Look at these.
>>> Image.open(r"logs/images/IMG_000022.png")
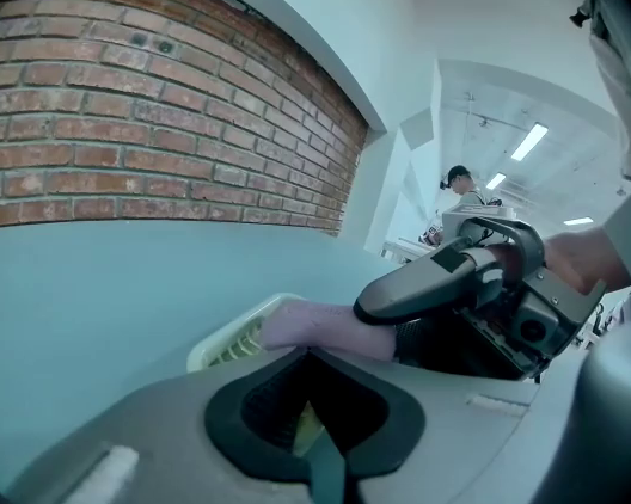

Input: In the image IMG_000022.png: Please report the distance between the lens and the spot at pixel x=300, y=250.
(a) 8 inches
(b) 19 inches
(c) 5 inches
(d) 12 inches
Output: b
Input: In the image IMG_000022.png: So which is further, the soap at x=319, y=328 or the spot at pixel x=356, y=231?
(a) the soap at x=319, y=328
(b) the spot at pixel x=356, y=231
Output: b
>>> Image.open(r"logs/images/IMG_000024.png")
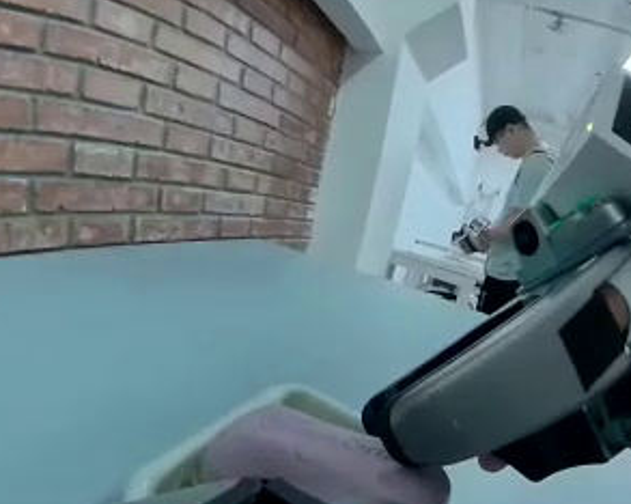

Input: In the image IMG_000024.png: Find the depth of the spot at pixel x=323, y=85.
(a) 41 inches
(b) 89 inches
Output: a
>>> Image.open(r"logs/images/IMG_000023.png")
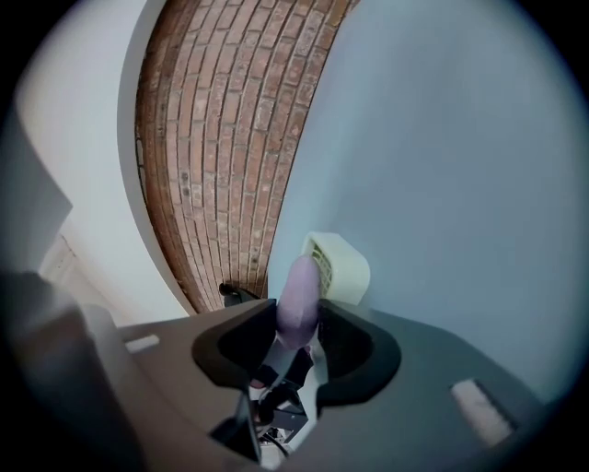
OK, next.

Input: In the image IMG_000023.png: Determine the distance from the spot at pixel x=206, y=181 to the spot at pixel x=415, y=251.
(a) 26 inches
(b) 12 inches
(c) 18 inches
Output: a
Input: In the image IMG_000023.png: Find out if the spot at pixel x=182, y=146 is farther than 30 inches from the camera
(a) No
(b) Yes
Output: a
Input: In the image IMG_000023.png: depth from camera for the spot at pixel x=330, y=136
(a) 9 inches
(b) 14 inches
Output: a
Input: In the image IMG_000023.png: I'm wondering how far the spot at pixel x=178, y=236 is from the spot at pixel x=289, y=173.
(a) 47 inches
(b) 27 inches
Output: b
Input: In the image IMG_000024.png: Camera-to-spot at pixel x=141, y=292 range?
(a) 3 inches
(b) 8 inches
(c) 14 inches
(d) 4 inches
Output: c
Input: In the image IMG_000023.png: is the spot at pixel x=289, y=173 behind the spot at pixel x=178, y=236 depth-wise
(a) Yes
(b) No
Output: b
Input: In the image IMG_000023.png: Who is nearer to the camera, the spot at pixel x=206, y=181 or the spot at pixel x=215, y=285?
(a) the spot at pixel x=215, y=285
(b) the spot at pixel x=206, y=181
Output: b
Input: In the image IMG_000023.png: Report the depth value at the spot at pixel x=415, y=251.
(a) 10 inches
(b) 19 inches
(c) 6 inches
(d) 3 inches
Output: d
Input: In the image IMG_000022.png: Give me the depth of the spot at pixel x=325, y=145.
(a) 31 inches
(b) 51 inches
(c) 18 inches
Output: a
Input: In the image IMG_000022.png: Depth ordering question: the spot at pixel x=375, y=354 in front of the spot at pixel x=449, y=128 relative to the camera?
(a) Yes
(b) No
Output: a
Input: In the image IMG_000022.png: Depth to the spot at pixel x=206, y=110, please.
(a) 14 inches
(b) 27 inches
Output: a
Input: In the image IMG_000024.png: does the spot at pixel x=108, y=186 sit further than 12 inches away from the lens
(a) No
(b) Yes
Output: b
